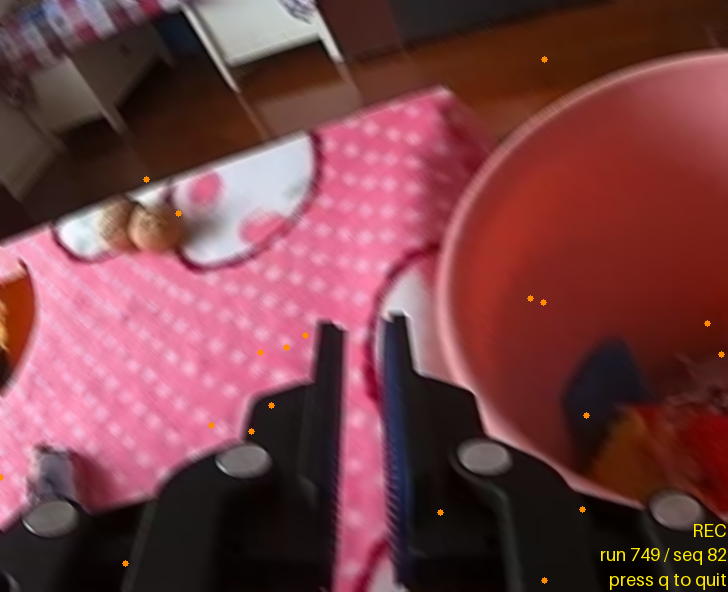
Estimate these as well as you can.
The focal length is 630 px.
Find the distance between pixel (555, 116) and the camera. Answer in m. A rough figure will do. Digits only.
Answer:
0.27
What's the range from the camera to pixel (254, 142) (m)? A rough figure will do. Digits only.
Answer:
1.55
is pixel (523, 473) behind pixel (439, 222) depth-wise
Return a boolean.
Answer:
False
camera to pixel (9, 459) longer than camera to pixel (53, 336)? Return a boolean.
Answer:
False
